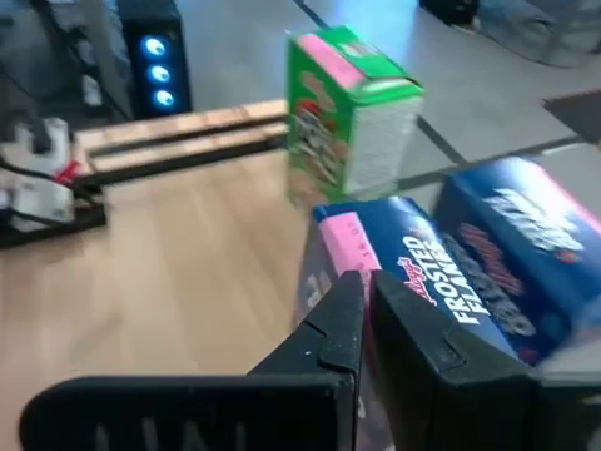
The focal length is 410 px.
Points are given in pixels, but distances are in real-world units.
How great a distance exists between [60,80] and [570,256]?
233.4 centimetres

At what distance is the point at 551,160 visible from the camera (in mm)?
1899

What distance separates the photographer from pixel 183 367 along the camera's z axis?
221 mm

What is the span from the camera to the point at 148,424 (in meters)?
0.036

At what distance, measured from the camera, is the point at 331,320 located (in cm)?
7.6

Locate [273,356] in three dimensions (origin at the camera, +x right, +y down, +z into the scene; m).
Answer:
(-0.004, 0.020, 0.064)

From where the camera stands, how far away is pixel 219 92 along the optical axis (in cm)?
217.7

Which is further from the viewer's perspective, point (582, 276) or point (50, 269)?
point (50, 269)

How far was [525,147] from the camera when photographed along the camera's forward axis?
1.961 meters

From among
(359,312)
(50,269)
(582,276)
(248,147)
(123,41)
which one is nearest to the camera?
(359,312)

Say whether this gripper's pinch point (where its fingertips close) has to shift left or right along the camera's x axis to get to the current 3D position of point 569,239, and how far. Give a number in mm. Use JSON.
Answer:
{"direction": "right", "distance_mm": 65}

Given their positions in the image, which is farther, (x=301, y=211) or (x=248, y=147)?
(x=248, y=147)

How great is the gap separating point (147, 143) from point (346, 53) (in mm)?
429

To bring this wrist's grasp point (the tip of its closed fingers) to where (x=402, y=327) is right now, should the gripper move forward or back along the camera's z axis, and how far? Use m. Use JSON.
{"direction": "back", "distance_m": 0.035}

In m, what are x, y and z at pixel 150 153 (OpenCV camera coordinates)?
(-0.191, -0.093, 0.541)

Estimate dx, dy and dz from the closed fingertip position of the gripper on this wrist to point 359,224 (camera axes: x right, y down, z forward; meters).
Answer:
(-0.002, -0.018, 0.015)

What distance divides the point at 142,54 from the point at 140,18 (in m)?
0.138

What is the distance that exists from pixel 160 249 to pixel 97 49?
4.750 ft

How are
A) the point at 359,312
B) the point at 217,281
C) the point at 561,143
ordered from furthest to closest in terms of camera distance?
the point at 561,143, the point at 217,281, the point at 359,312

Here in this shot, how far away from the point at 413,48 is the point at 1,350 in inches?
110.99

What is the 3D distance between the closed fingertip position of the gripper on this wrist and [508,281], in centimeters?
5.5

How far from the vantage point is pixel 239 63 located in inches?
94.45

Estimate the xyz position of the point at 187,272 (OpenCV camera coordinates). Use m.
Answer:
(-0.070, 0.029, 0.261)

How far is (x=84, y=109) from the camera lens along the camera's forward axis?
1.813m

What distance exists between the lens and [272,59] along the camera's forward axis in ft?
8.060

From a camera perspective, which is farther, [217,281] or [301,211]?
[301,211]

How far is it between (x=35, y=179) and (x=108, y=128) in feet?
0.465
